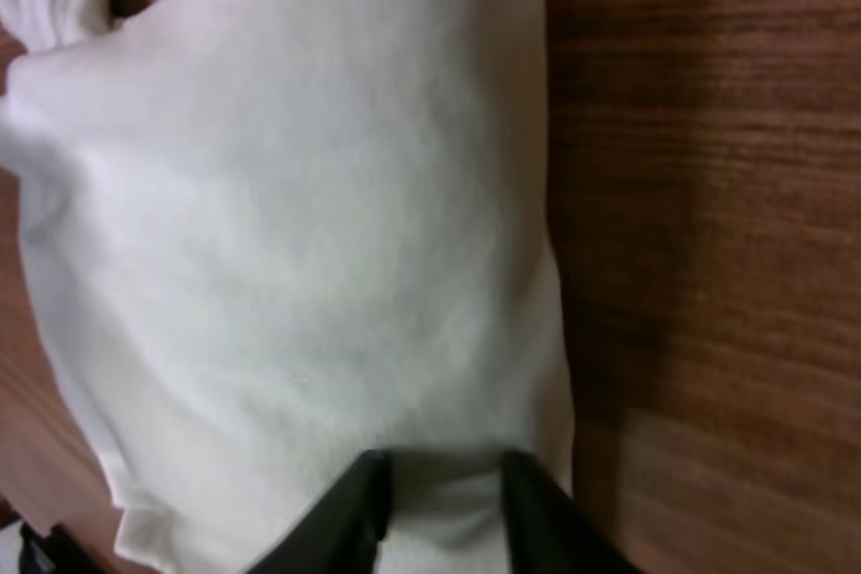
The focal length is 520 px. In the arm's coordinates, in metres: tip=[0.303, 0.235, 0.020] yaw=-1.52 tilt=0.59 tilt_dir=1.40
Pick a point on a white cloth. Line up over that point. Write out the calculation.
White cloth: at (276, 152)
Going straight down, the gripper lands at: (445, 475)
Error right in the image ≈ -0.020 m
Error up in the image ≈ 0.057 m
Image right, in the arm's axes = (cos(yaw), sin(yaw)) = (cos(-1.52), sin(-1.52)) = (0.051, -0.999)
Image up, in the arm's axes = (-sin(yaw), cos(yaw)) = (0.999, 0.051)
Move = error right · image right + error up · image up = -0.020 · (0.051, -0.999) + 0.057 · (0.999, 0.051) = (0.056, 0.023) m
Goal = tip + move = (0.303, 0.235) + (0.056, 0.023) = (0.359, 0.258) m
Length of the move = √(0.056² + 0.023²) = 0.061 m
Lined up to begin with (within 0.02 m)? 0.061 ≥ 0.02, so no
